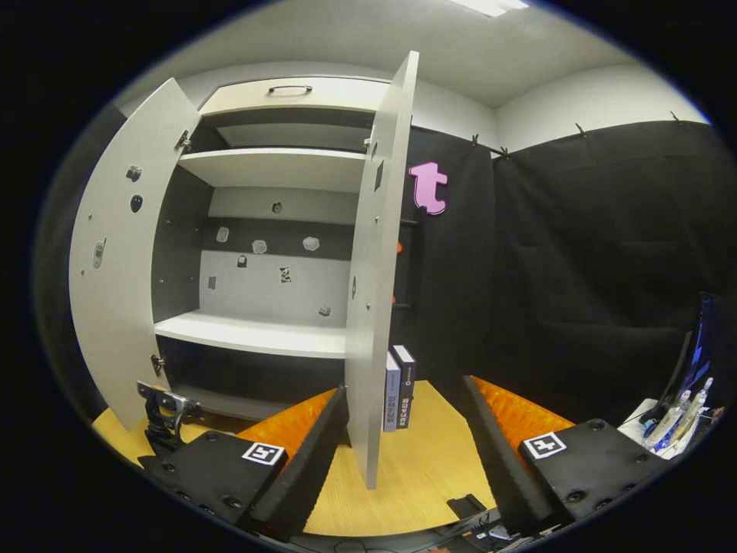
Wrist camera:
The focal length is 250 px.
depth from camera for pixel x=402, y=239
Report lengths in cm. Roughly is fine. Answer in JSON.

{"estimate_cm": 102}

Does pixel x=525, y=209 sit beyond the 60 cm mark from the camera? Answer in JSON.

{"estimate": true}

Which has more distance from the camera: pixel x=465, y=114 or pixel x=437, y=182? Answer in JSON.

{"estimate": "pixel x=465, y=114"}

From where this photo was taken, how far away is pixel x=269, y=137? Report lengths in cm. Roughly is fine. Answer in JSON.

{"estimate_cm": 61}

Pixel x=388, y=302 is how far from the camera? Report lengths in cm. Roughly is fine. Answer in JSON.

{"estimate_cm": 22}

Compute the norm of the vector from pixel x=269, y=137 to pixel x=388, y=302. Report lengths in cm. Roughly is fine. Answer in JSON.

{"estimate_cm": 73}

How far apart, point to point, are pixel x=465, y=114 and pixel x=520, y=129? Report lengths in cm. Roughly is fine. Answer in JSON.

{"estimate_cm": 45}

